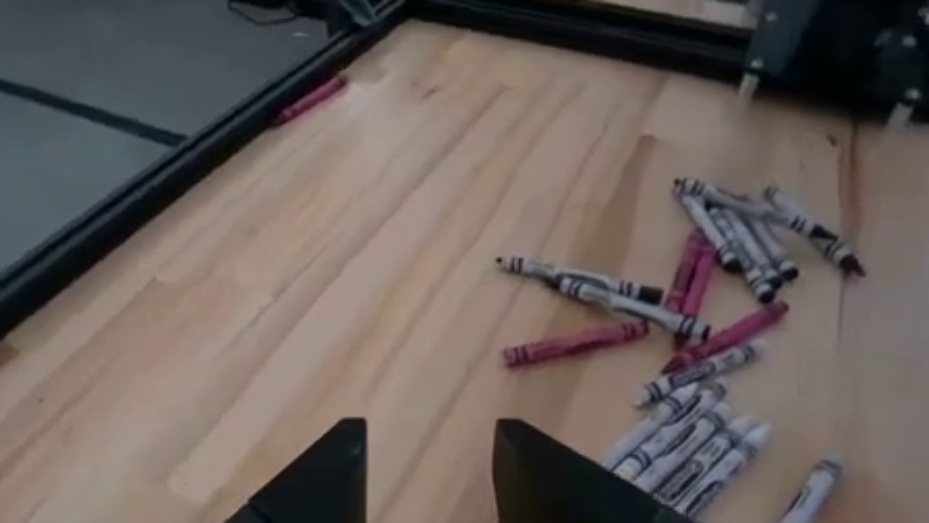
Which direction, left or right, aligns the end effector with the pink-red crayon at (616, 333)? right
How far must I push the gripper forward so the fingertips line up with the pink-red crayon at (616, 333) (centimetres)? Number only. 23.0
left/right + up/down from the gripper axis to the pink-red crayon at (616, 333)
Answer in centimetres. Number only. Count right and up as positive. (11.3, -6.1)
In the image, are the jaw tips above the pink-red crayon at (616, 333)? no
